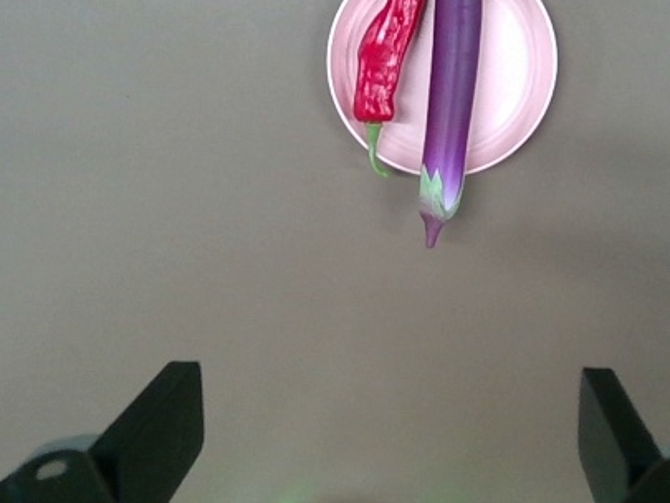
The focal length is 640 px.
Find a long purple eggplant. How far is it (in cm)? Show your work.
Pixel: (457, 2)
Opposite edges: (429, 94), (473, 98)
Apparent size = √((473 - 429)² + (98 - 94)²) = 44 px
True size ≈ 3.7 cm
Distance = focal length · true size / apparent size = 640 · 3.7 / 44 = 53.8 cm
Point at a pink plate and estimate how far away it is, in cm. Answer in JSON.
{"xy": [520, 60], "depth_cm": 56.2}
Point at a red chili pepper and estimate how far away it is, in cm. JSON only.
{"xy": [381, 55], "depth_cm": 54.4}
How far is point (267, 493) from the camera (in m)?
0.676
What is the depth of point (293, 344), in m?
0.638
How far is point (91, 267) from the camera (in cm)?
63.1
